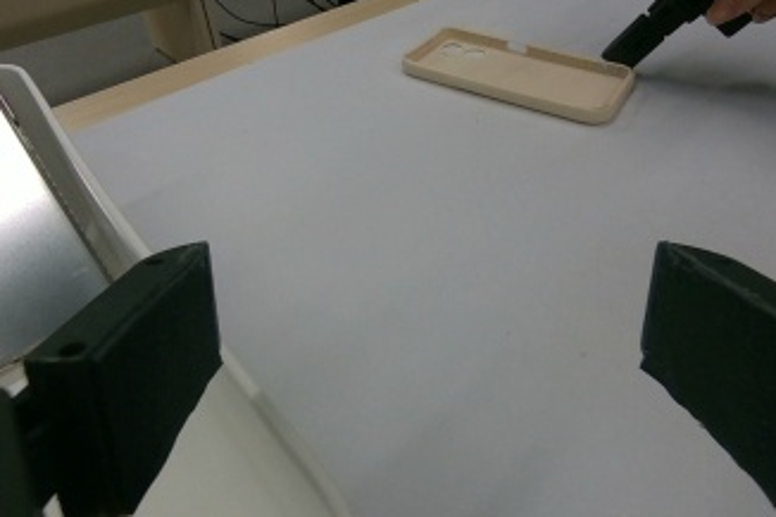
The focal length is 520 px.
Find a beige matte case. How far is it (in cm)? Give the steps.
Position in the image: (562, 84)
Edges: (414, 52), (625, 98)
Span in pixels = √((625 - 414)² + (98 - 52)²) = 216 px
Actual span ≈ 17.0 cm
Distance from the camera = focal length · actual span / span in pixels = 520 · 17.0 / 216 = 40.9 cm
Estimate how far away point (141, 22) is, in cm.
224.2
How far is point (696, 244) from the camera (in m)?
0.273
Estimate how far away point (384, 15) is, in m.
0.512
